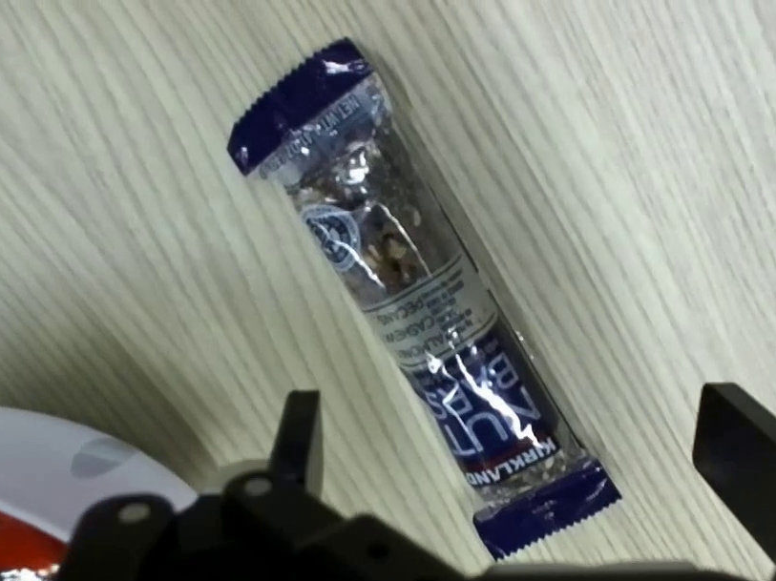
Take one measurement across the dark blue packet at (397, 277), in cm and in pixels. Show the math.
Physical span ≈ 16.1 cm
Endpoints: (282, 77), (546, 536)
Apparent span = √((546 - 282)² + (536 - 77)²) = 530 px
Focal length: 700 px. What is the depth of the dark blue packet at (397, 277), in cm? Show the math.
Depth = focal length × physical span / apparent span = 700 × 16.1 / 530 = 21.3 cm
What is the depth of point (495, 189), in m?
0.205
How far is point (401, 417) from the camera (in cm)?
23.3
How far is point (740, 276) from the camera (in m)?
0.207
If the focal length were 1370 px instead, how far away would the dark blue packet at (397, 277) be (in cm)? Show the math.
Depth = focal length × physical span / apparent span = 1370 × 16.1 / 530 = 41.6 cm
